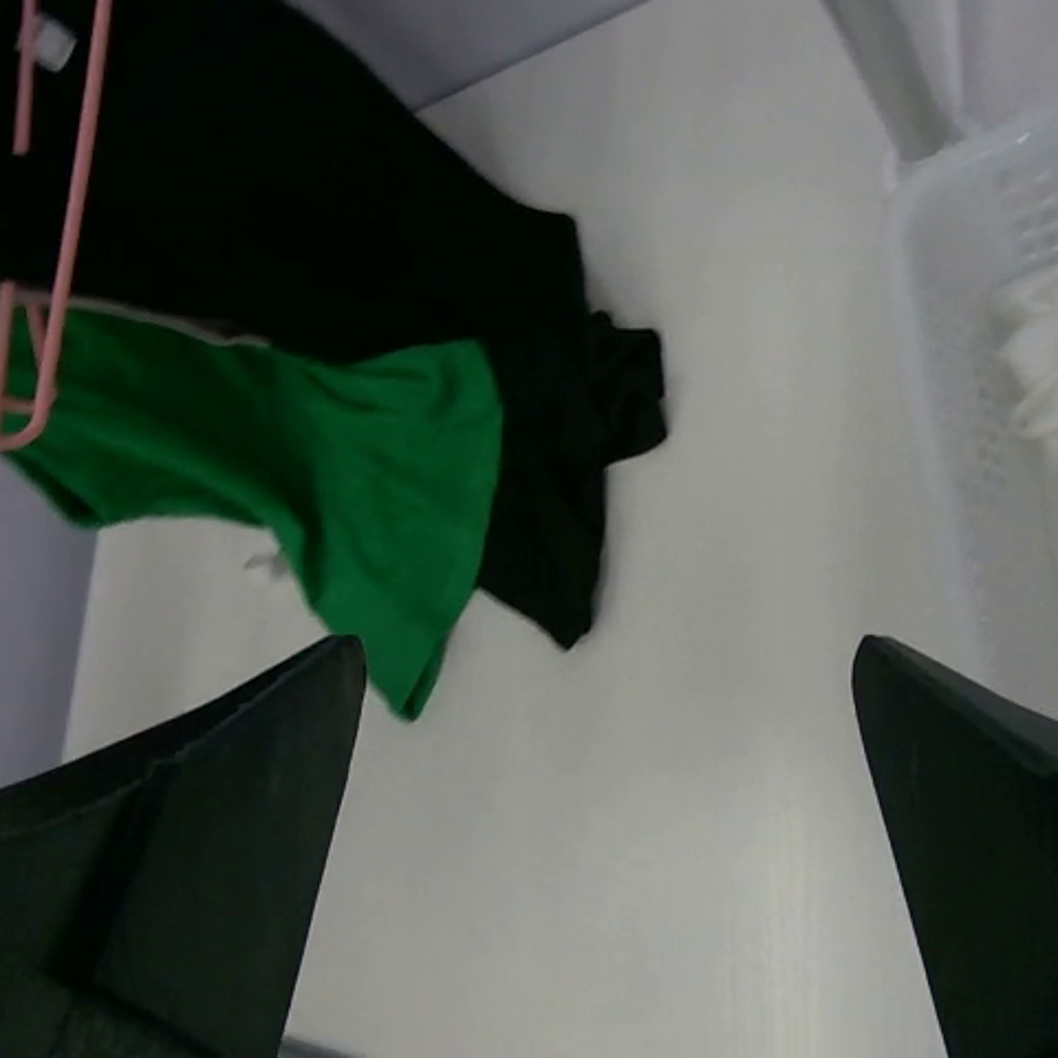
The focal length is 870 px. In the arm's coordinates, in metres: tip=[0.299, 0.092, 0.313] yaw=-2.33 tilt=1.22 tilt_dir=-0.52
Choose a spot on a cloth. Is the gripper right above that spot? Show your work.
Cloth: pixel (272, 199)
Where the gripper would land: (984, 732)
Gap right in the image ≈ -0.290 m
Gap up in the image ≈ 0.286 m
Image right, in the arm's axes = (cos(yaw), sin(yaw)) = (cos(-2.33), sin(-2.33)) = (-0.688, -0.725)
Image up, in the arm's axes = (-sin(yaw), cos(yaw)) = (0.725, -0.688)
Move = gap right * image right + gap up * image up = -0.290 * (-0.688, -0.725) + 0.286 * (0.725, -0.688) = (0.407, 0.013) m
Target = tip + move = (0.299, 0.092) + (0.407, 0.013) = (0.706, 0.105) m
Length of the move = sqrt(0.407^2 + 0.013^2) = 0.407 m
Lined up (within 0.02 m)? 0.407 >= 0.02, so no
